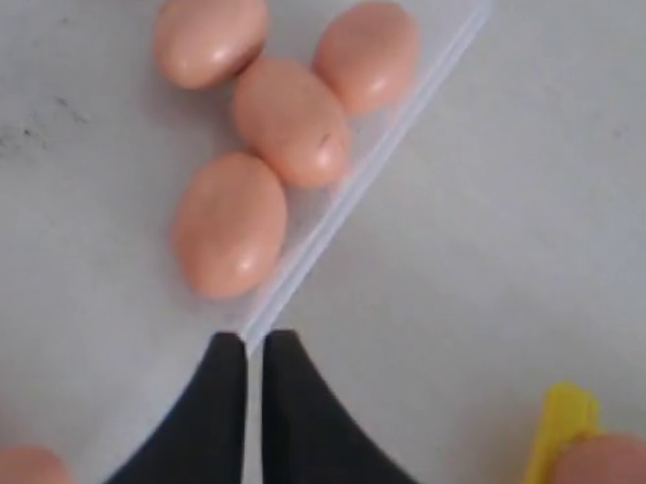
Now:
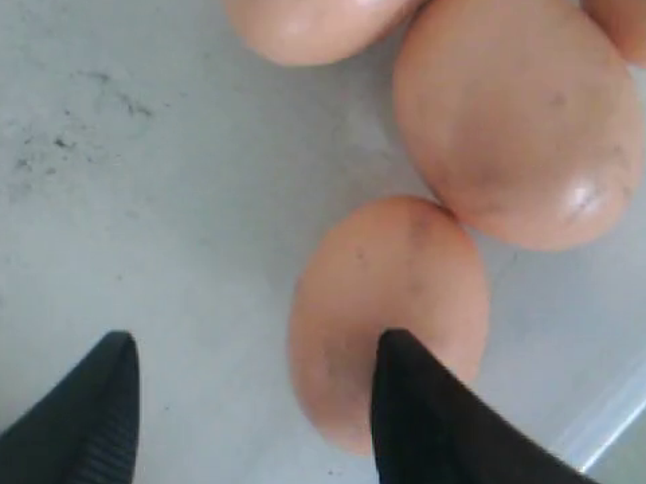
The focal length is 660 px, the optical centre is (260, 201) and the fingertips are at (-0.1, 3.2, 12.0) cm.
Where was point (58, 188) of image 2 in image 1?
[19, 159]
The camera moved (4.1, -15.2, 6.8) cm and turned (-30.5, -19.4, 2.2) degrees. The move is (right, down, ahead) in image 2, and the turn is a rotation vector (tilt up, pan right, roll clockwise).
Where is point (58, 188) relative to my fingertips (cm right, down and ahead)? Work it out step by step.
Match in image 1: (19, 159)
Lens distortion: small
Without the rotation = (19, 159) rotated by (30.5, 19.4, -2.2) degrees = (226, -225)
Disparity in y = -225 - 188 = -413 px
Pixels from centre = -225 - 201 = -426 px
Depth = (focal length · move down - pixels from centre · move ahead) / disparity = (660 · (-15.2) - (-426) · 6.8) / (-413) = (-10032 - (-2896.8)) / (-413) = -7135.2 / (-413) = 17.3 cm
Right of the camera = (x - centre x) · depth / focal length = (58 - 260) · 17.3 / 660 = -5.3 cm
Down from the camera = (y - centre y) · depth / focal length = (188 - 201) · 17.3 / 660 = -0.3 cm
Offset = (right, down, depth) - fingertips = (-5.3, -0.3, 17.3) - (-0.1, 3.2, 12.0) = (-5.2, -3.5, 5.3) cm
If I closed now, would that point be between the fingertips? no
